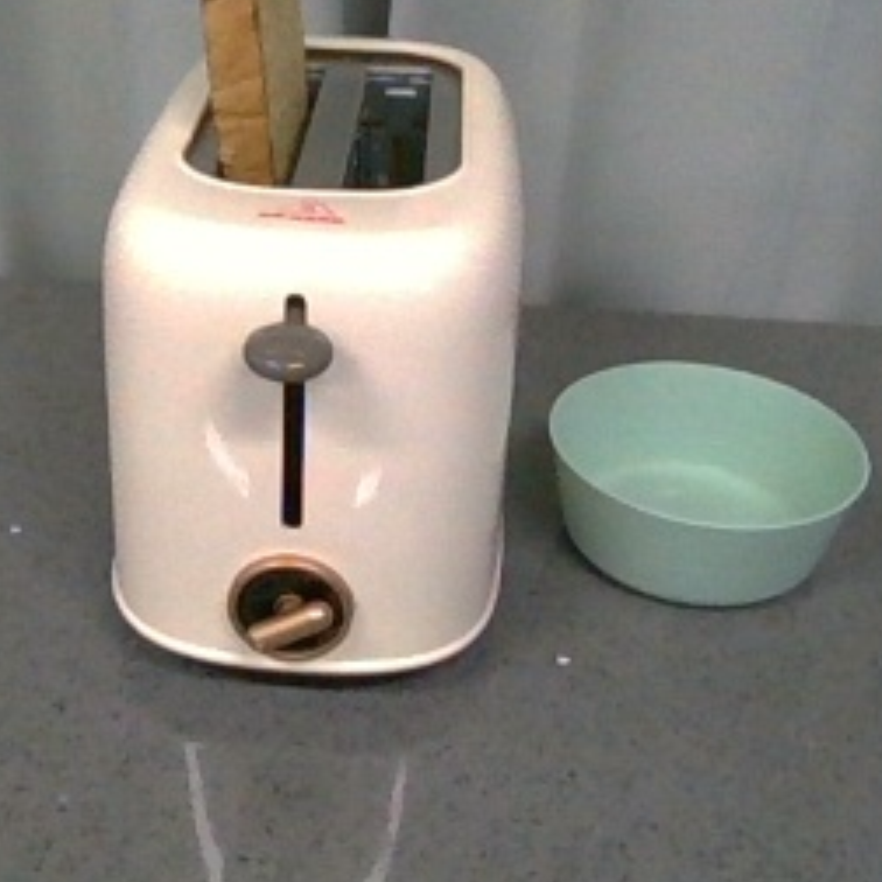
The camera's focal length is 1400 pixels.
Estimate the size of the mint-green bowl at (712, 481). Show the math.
Physical span ≈ 11.4 cm
Edge pixels: (561, 483), (866, 483)
Span in the image = 866 - 561 = 305 px
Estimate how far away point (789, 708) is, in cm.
47.1
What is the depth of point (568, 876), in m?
0.405
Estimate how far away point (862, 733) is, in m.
0.460
